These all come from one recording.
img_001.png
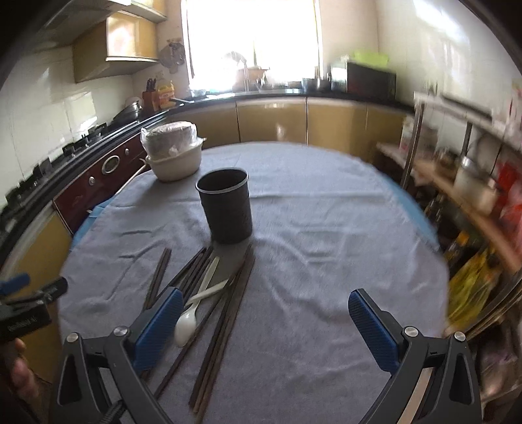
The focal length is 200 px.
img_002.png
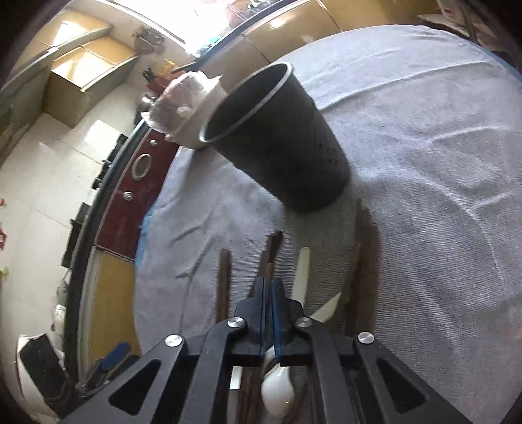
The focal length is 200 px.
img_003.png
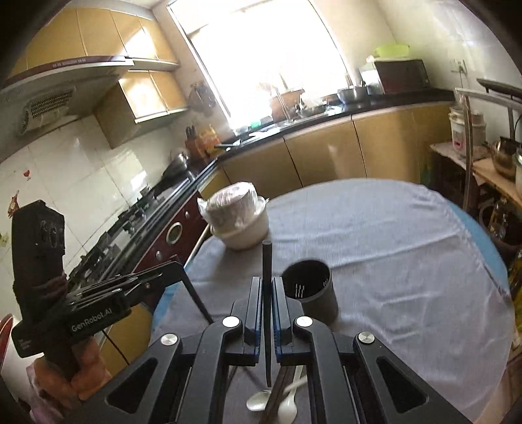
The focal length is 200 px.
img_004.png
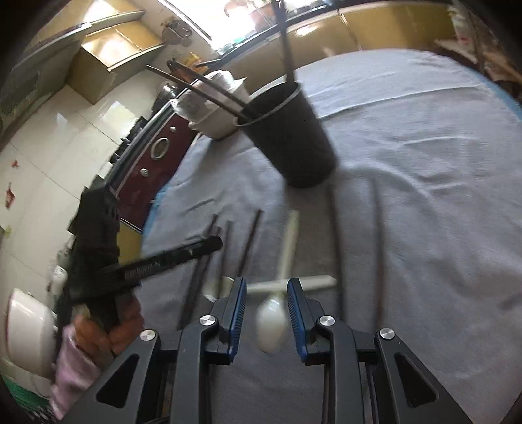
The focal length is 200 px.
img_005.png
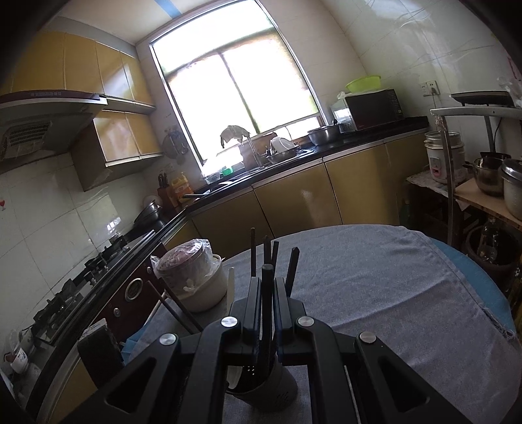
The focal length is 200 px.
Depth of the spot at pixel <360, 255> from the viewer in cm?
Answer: 43.1 centimetres
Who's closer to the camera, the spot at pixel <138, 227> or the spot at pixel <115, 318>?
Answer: The spot at pixel <115, 318>
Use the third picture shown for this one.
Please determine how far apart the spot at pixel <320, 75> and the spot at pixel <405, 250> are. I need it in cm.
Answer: 161.9 centimetres
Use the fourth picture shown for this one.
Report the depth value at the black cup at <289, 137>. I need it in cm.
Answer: 17.0 centimetres
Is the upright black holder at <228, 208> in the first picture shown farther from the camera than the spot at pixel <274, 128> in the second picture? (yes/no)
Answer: Yes
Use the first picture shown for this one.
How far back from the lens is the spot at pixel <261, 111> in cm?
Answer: 105.5 centimetres
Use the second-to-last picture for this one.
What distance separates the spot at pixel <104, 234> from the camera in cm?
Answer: 14.9 centimetres
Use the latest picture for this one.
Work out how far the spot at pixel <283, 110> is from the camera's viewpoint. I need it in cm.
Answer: 146.9 centimetres
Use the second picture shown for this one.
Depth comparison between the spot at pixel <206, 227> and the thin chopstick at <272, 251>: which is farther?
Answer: The spot at pixel <206, 227>
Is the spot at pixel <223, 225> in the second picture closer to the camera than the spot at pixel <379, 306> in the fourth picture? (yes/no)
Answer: No
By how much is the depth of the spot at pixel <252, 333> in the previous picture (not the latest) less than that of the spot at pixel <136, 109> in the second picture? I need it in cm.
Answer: 95.5 centimetres
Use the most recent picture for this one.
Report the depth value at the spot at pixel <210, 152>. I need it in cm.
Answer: 162.0 centimetres
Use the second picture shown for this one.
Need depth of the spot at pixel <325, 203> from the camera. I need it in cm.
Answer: 15.8 centimetres
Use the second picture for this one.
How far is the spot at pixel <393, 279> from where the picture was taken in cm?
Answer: 10.7 centimetres
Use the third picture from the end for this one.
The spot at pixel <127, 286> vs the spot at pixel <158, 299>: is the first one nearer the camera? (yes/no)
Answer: Yes
